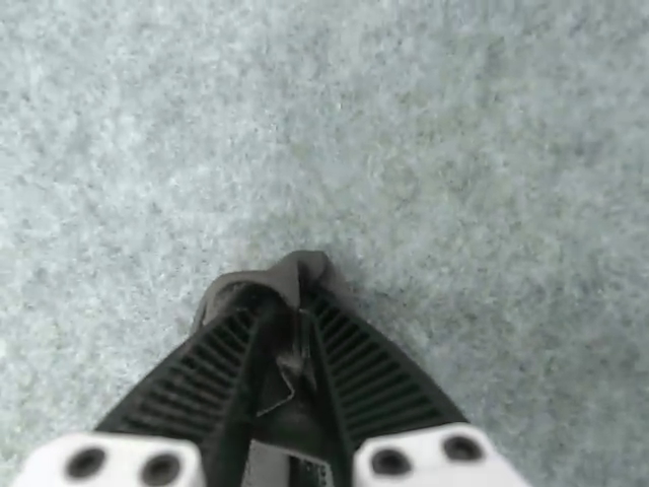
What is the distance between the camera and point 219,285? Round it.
13 cm

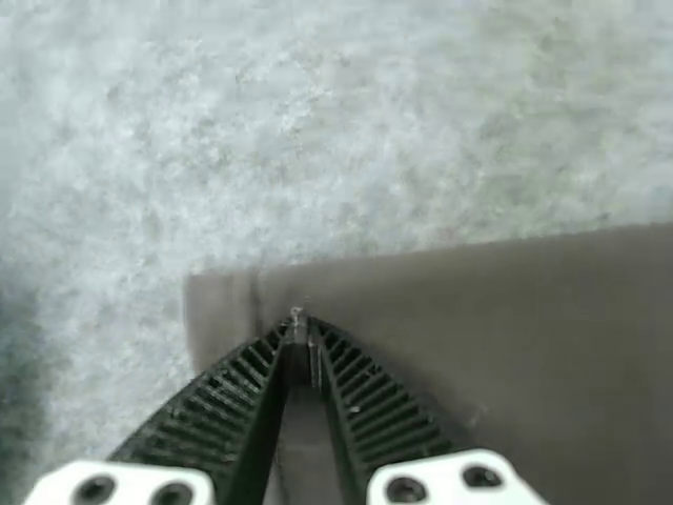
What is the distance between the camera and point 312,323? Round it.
12 cm

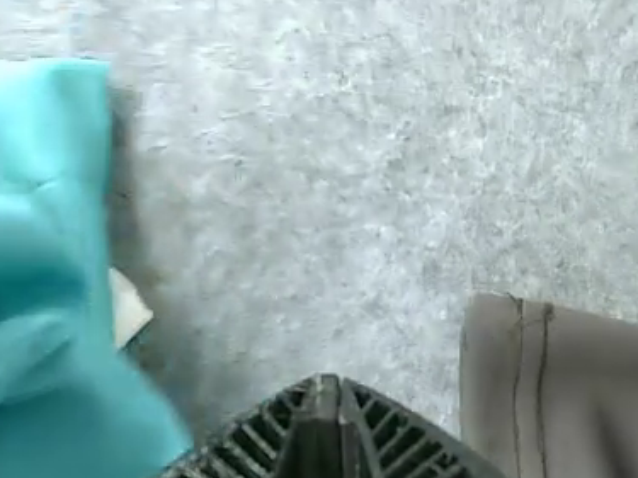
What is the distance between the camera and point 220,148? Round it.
21 cm

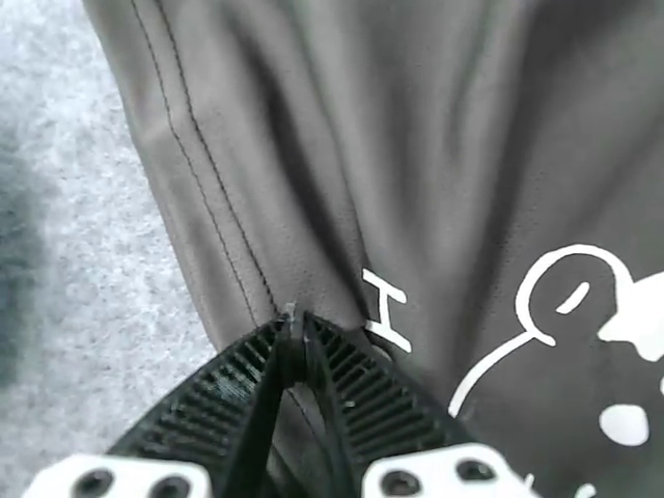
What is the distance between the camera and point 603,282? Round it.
14 cm

